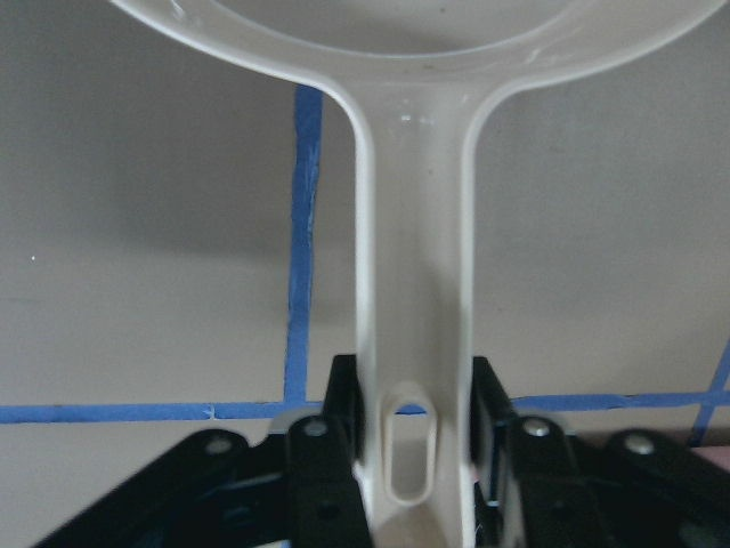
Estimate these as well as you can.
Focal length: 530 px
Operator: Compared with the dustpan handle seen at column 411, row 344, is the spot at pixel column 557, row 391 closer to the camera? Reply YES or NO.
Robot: NO
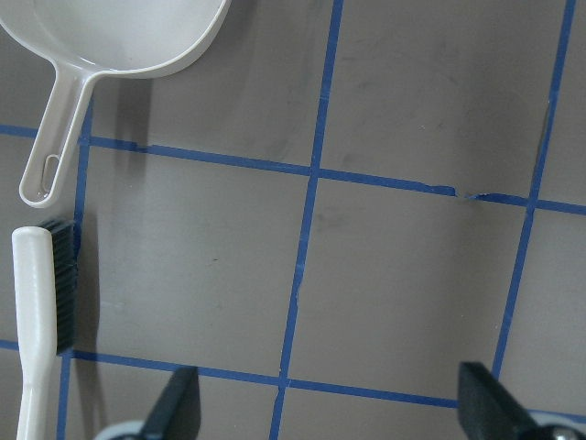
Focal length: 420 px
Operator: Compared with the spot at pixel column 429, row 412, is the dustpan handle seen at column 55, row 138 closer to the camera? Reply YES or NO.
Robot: YES
